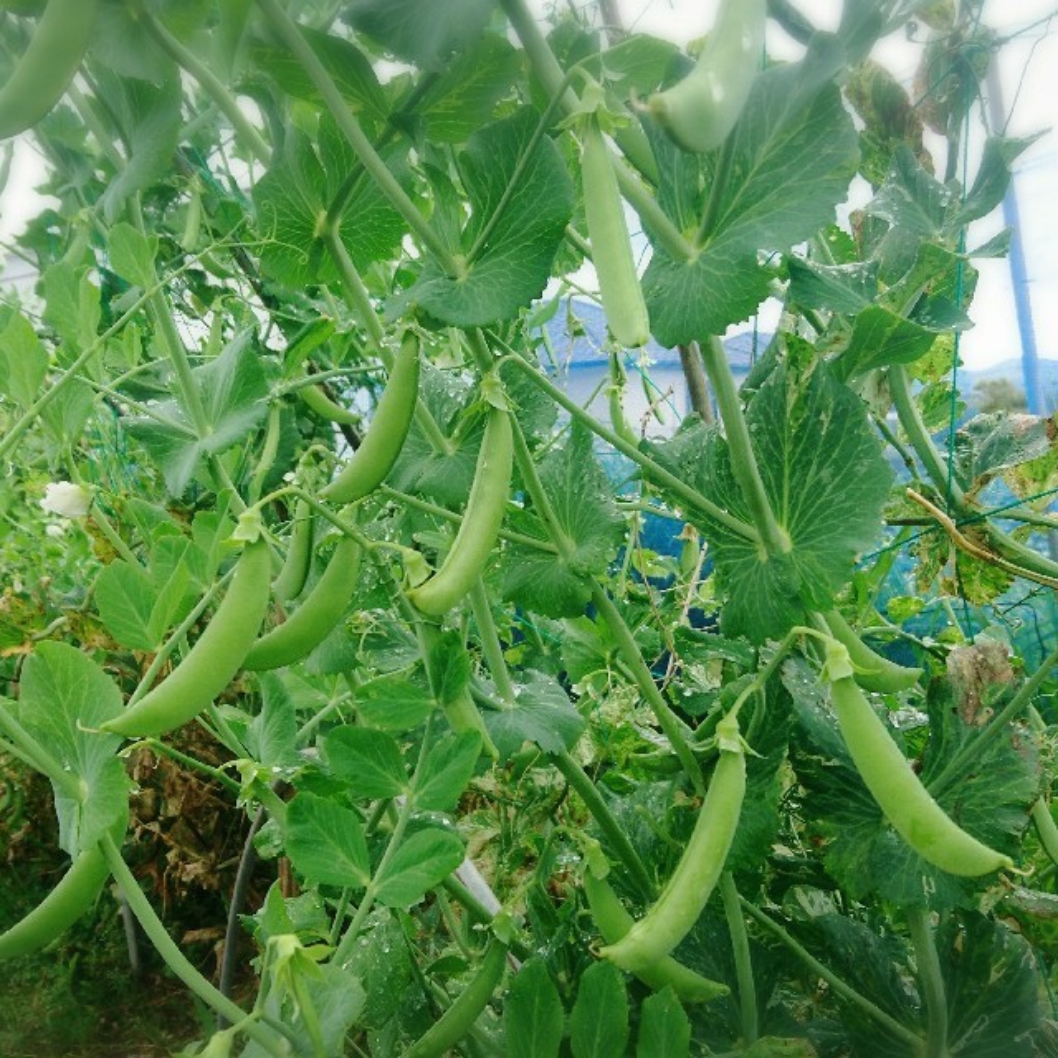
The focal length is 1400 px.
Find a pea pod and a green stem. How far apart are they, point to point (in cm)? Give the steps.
Pea pod: pixel (691, 863), depth ≈ 40.0 cm
Green stem: pixel (635, 453), depth ≈ 43.8 cm
Gap across the image ≈ 12.0 cm
Depth gap = 43.8 - 40.0 = 3.8 cm
Total distance = √(gap across the image² + depth gap²) = √(12.0² + 3.8²) = 12.6 cm
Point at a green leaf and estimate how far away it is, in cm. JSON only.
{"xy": [752, 197], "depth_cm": 41.1}
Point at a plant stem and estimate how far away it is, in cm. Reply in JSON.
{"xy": [743, 448], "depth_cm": 42.5}
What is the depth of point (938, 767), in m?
0.489
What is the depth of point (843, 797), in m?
0.483
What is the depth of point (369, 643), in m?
0.564
